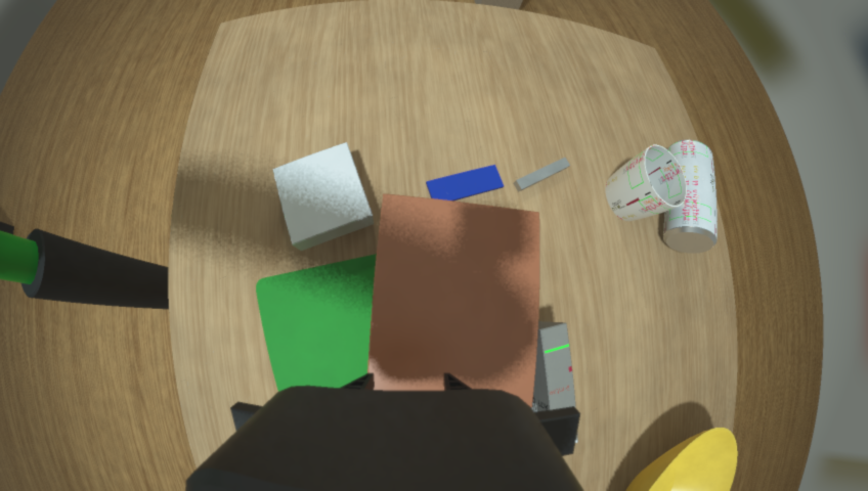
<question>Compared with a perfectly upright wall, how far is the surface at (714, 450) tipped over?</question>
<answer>38 degrees</answer>
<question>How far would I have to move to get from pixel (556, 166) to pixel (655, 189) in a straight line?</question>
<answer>12.3 cm</answer>
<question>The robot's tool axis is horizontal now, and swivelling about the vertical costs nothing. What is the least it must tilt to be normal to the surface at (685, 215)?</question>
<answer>27 degrees</answer>
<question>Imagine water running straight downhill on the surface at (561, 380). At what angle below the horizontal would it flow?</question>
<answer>0 degrees</answer>
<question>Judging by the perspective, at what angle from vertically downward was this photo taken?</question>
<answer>14 degrees</answer>
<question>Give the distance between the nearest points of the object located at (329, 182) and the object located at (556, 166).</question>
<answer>13.1 cm</answer>
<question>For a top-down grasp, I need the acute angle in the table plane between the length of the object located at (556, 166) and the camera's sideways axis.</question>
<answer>29 degrees</answer>
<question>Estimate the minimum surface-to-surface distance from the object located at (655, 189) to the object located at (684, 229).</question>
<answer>1.8 cm</answer>
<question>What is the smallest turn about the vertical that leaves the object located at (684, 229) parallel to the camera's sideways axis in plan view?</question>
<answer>71 degrees</answer>
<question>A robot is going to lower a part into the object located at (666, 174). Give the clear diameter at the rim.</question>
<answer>6.0 cm</answer>
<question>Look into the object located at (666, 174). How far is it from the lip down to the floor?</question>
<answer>6.1 cm</answer>
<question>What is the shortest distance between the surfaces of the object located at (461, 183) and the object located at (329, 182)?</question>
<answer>5.3 cm</answer>
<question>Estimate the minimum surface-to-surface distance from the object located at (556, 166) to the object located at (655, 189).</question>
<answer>5.0 cm</answer>
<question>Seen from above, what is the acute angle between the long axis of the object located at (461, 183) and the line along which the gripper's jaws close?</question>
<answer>18 degrees</answer>
